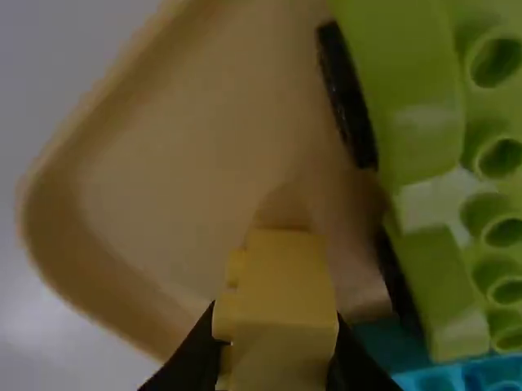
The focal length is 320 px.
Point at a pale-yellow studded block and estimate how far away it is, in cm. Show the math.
Position in the image: (283, 333)
Endpoints: (234, 309), (336, 313)
Apparent size = sqrt((336 - 234)^2 + (313 - 309)^2) = 102 px
True size ≈ 1.9 cm
Depth = focal length * true size / apparent size = 320 * 1.9 / 102 = 6.0 cm
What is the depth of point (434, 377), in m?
0.090
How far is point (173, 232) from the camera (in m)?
0.091
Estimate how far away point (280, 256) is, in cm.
7.5
